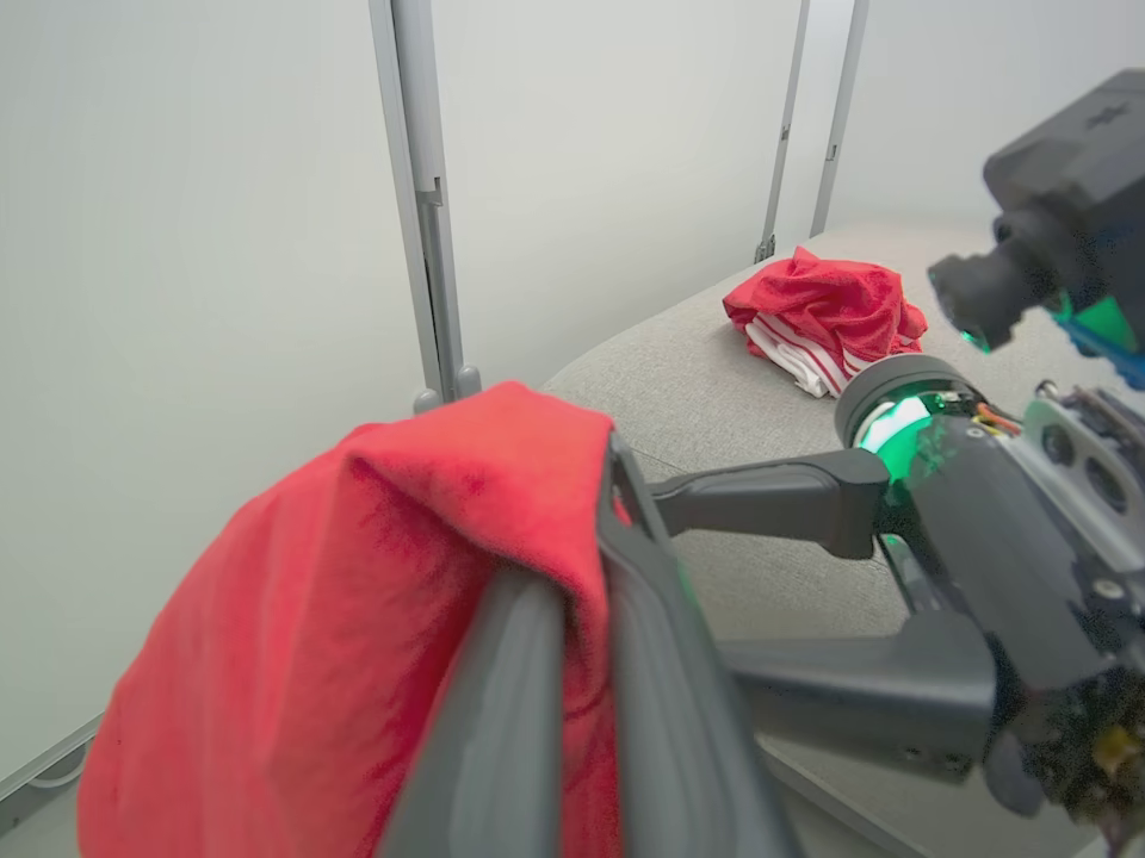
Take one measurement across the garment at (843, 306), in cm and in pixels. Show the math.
True span ≈ 14.5 cm
Edge pixels: (755, 354), (900, 277)
Apparent span = √((900 - 755)² + (354 - 277)²) = 164 px
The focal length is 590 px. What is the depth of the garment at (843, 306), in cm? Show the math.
Depth = focal length × true span / apparent span = 590 × 14.5 / 164 = 52.2 cm
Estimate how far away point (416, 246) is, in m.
0.703
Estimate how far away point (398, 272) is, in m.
0.689
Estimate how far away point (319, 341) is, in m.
0.635
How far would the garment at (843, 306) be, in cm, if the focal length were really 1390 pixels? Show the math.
Depth = focal length × true span / apparent span = 1390 × 14.5 / 164 = 122.9 cm
